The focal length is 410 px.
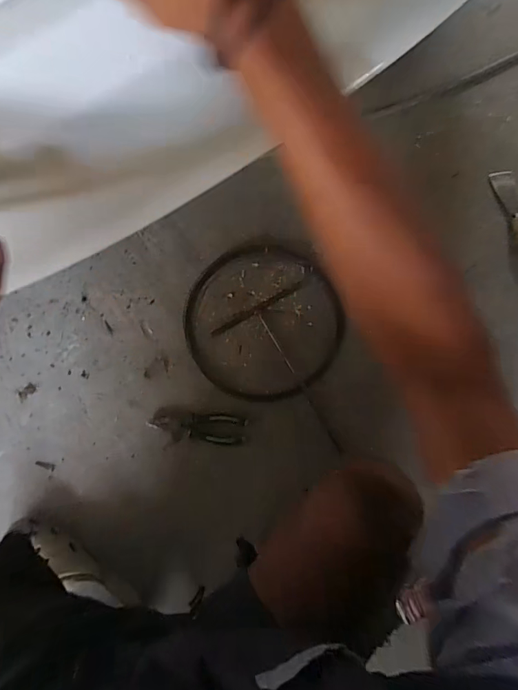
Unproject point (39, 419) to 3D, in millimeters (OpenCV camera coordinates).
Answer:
(-399, 136, 744)

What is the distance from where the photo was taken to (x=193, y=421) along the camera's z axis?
0.727 meters

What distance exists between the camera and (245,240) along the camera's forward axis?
778 millimetres

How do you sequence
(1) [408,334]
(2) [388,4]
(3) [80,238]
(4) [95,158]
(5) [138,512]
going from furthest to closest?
(5) [138,512] > (2) [388,4] > (3) [80,238] > (4) [95,158] > (1) [408,334]

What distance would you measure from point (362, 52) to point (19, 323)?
0.709 metres

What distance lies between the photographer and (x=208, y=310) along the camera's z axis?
76.8 cm

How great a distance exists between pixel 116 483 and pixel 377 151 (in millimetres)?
778

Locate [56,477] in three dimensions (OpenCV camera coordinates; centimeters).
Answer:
(-35.9, 23.4, 72.3)

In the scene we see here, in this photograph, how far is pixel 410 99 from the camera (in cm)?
84.3

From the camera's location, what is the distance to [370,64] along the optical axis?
493mm

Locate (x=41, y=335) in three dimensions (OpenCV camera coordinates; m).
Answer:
(-0.408, -0.017, 0.768)

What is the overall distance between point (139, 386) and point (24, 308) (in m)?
0.268

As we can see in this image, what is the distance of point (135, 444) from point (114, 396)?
0.310 ft

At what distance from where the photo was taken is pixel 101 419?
2.432 ft

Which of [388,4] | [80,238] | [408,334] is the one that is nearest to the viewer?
[408,334]

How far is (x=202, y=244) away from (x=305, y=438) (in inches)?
16.15

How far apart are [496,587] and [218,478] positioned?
53.6cm

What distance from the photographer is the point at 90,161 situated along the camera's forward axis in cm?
32.9

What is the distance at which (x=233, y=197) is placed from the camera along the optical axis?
0.774 metres

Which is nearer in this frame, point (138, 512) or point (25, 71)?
point (25, 71)

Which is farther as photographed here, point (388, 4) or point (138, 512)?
point (138, 512)

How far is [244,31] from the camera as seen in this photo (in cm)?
21.6

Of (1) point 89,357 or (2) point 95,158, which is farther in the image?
(1) point 89,357
